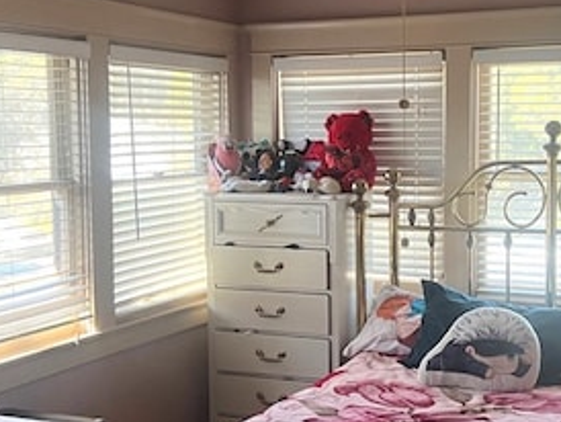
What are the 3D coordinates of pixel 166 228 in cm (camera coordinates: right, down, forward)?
(-51, 8, 439)

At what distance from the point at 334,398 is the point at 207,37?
6.56 feet

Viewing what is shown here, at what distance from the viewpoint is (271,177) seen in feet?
14.3

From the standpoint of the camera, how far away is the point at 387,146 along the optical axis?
4535 millimetres

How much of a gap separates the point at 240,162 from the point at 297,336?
0.84 m

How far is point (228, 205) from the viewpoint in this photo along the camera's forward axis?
438cm

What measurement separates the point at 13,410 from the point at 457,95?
2.28 metres

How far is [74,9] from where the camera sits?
3.75m

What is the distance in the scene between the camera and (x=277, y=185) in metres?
4.35

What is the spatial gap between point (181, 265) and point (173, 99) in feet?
2.51

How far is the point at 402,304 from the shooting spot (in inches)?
158

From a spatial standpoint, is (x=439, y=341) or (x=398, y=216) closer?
(x=439, y=341)

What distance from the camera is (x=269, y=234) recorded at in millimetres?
4297

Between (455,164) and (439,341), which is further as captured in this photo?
(455,164)

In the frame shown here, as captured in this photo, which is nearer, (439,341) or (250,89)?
(439,341)

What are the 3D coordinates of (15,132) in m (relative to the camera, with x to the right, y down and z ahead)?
(-0.95, -0.28, 3.58)

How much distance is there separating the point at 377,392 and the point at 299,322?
931mm

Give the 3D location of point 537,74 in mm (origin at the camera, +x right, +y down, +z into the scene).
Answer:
(1130, -600, 4112)

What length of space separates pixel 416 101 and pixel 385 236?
66cm

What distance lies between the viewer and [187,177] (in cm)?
453

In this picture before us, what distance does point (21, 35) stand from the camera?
3532mm
